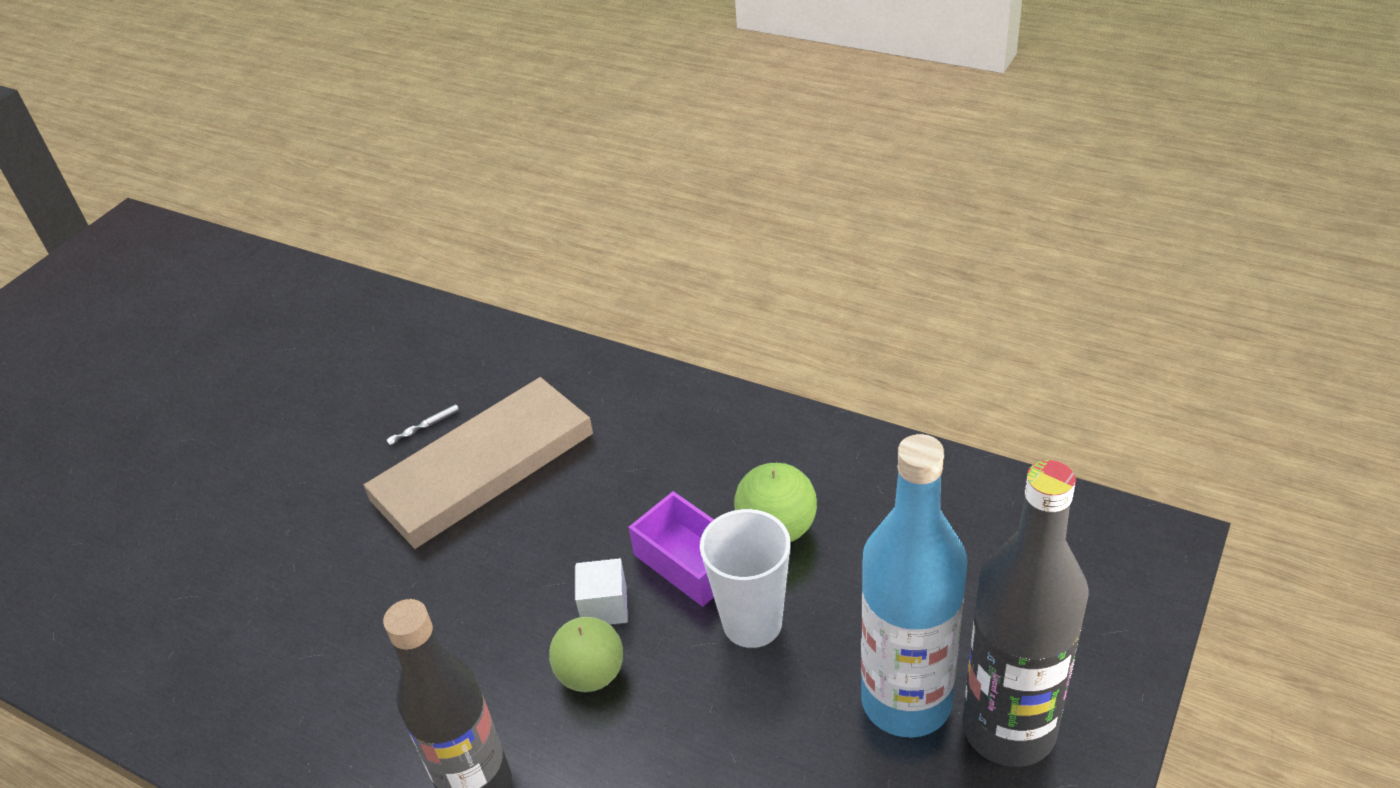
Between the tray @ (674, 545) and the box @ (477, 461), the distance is 22.7 cm.
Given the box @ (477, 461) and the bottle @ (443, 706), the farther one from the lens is the box.
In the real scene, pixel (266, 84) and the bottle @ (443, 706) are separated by 302.2 cm, point to point.
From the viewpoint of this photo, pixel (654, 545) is 111.3 cm away.
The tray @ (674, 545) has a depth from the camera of 116.0 cm.
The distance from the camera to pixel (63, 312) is 151.7 cm.
